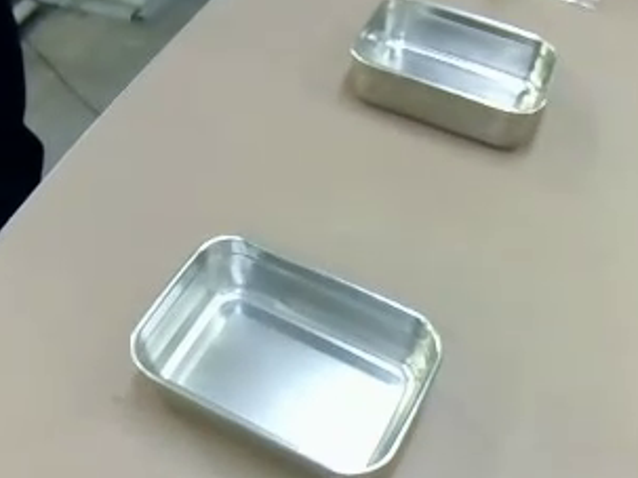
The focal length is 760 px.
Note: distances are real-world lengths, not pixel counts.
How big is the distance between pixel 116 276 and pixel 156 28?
183.6 cm

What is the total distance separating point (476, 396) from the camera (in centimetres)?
53.1

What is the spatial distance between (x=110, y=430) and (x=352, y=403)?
16.8cm

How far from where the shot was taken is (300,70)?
747 mm

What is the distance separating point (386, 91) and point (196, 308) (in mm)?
290

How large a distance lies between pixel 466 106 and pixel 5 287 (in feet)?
1.388

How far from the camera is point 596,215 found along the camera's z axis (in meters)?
0.653

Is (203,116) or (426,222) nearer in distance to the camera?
(426,222)

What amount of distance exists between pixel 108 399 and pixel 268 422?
113mm

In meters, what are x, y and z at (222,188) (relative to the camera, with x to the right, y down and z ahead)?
(-0.081, -0.043, 0.640)

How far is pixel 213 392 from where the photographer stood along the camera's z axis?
1.697ft

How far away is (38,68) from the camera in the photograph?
210.6cm

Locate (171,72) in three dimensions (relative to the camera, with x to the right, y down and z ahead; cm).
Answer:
(-14.3, -16.5, 73.4)

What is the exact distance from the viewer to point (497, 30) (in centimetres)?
73.7

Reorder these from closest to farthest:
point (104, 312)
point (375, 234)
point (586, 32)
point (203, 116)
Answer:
point (104, 312) → point (375, 234) → point (203, 116) → point (586, 32)

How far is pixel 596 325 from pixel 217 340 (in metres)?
0.296

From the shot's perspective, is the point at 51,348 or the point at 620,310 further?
the point at 620,310

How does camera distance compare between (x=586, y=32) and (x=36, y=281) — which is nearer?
(x=36, y=281)

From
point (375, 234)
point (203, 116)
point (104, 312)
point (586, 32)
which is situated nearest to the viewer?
point (104, 312)

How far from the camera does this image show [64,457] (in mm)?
478

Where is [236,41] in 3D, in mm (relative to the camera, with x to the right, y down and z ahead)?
(-83, -206, 774)

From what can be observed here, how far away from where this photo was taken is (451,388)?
53.5 cm

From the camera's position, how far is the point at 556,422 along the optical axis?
52.3 centimetres
